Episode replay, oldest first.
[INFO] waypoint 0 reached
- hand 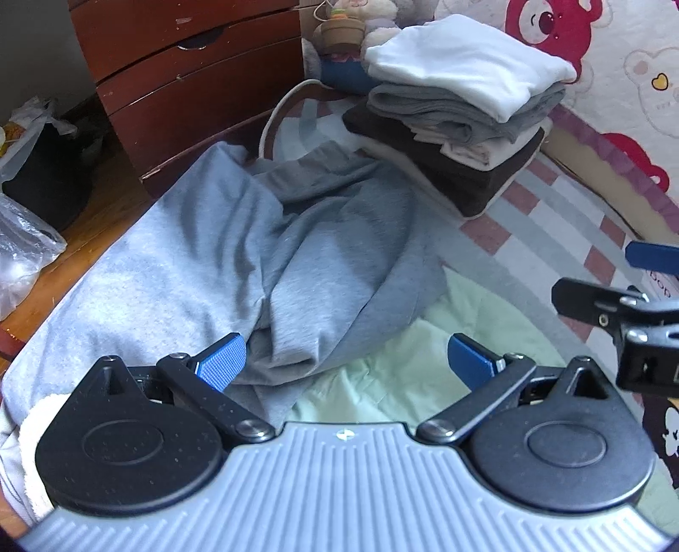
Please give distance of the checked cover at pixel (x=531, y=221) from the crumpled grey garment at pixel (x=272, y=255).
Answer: approx. 400 millimeters
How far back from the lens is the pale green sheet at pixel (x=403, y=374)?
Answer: approx. 317 millimeters
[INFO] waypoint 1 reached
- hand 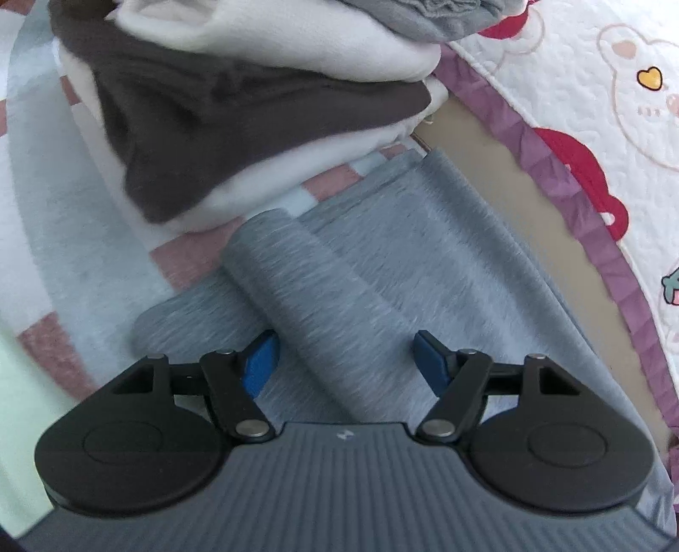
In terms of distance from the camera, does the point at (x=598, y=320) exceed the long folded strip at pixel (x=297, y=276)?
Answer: yes
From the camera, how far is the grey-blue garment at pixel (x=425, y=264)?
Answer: approx. 222 millimeters
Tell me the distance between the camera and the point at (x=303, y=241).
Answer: approx. 149 millimeters
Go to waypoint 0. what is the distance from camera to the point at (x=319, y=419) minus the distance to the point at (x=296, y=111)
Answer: approx. -231 millimeters
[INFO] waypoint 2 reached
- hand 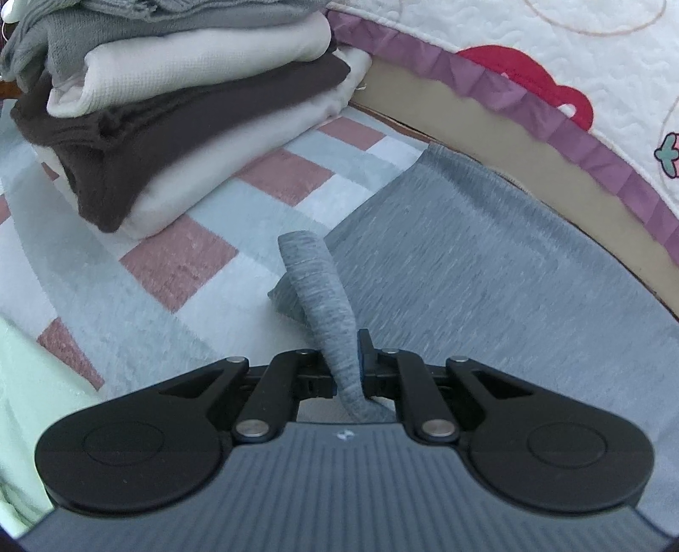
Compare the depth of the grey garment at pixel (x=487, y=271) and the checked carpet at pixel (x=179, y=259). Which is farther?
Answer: the grey garment
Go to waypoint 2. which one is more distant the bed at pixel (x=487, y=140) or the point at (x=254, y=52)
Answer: the bed at pixel (x=487, y=140)
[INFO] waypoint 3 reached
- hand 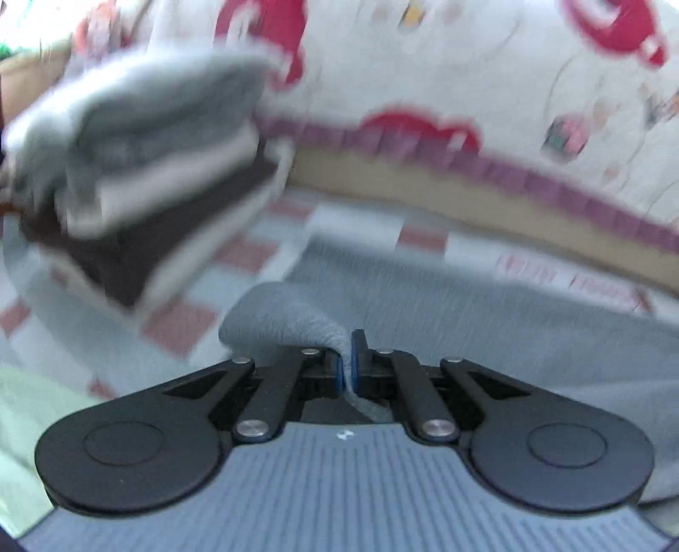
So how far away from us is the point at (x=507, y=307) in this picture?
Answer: approx. 327 millimeters
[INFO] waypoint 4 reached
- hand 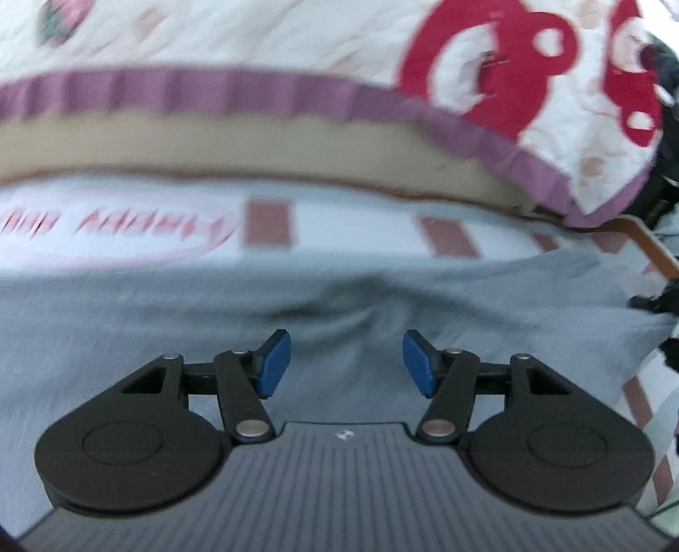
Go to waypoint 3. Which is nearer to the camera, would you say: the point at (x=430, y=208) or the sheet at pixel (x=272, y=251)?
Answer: the sheet at pixel (x=272, y=251)
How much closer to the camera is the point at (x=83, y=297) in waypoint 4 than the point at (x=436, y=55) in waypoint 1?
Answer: 64 millimeters
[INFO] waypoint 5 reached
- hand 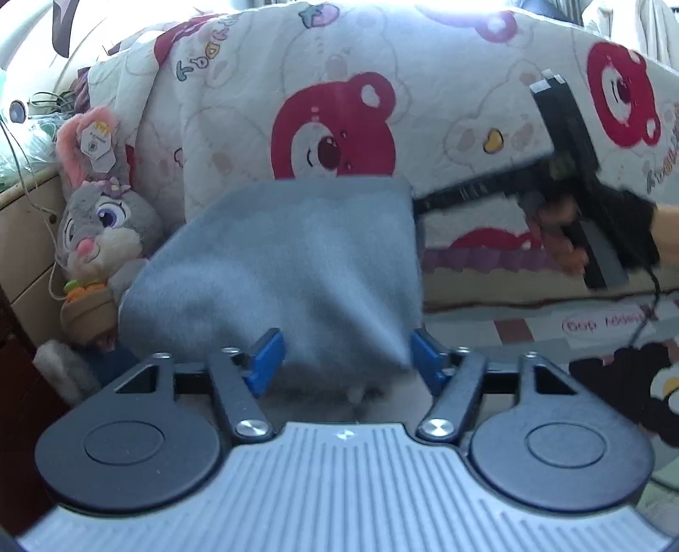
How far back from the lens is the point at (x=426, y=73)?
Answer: approx. 419 millimeters
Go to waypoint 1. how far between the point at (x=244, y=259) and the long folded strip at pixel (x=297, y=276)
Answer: approx. 27 millimeters
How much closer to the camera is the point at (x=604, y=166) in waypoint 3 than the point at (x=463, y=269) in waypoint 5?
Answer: 217 millimeters
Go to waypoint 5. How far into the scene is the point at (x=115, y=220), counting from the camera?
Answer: approx. 430 millimeters
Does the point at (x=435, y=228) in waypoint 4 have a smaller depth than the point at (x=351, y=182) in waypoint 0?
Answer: yes
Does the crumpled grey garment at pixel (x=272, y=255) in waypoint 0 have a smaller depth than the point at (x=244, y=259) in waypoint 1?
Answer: no
